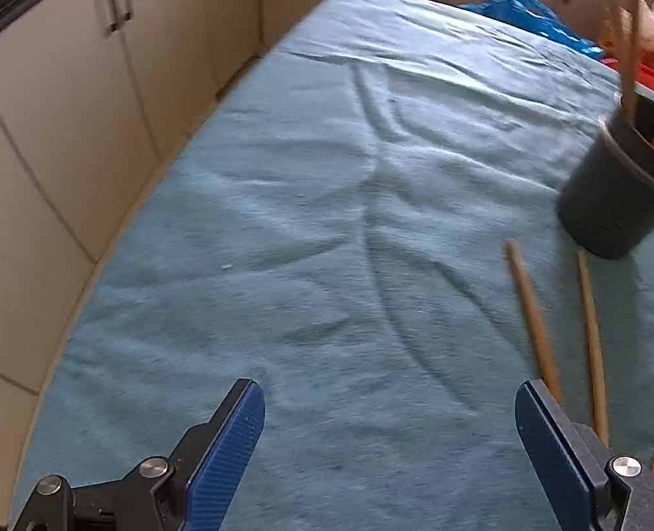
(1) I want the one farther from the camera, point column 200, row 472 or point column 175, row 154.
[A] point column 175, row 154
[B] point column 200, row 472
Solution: [A]
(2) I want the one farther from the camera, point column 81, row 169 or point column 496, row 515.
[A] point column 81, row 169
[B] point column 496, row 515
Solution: [A]
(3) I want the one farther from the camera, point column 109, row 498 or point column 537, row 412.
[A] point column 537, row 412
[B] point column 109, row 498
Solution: [A]
